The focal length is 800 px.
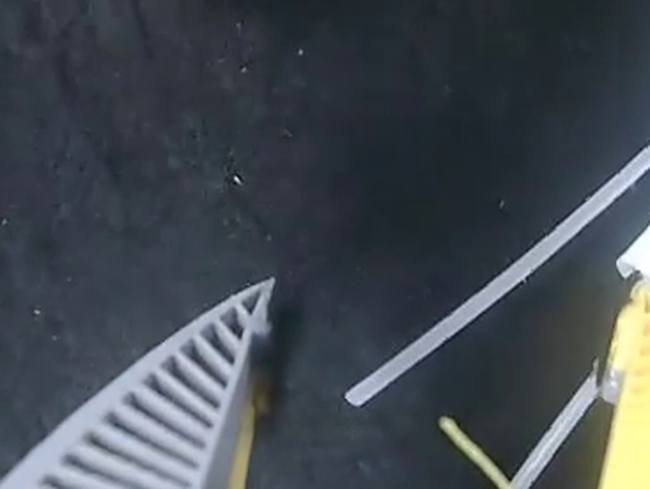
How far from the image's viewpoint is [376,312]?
0.546 ft

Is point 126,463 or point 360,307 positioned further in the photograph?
point 360,307

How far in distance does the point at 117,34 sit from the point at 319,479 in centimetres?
10.1

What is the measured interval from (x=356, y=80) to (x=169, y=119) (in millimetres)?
40

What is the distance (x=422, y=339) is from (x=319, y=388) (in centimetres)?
2.3

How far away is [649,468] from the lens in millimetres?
92

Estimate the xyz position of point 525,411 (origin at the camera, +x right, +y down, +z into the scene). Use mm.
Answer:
(41, 34, 164)

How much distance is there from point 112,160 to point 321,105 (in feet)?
0.15

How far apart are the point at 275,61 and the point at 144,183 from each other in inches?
1.48

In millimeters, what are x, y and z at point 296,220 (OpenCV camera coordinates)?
(-6, -5, 168)

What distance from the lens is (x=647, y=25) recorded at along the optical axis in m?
0.16

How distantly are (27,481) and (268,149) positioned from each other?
3.63 inches

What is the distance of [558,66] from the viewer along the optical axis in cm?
16.1

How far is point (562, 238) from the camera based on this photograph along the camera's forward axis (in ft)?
0.53

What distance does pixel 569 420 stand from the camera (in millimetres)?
163

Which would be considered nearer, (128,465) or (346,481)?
(128,465)

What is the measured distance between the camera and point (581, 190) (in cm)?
16.1

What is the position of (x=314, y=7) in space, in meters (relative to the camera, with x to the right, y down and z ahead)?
(-0.002, -0.049, 0.166)

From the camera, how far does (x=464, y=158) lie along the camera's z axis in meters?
0.16

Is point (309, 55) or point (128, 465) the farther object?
point (309, 55)

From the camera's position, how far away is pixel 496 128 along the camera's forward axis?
6.40 inches
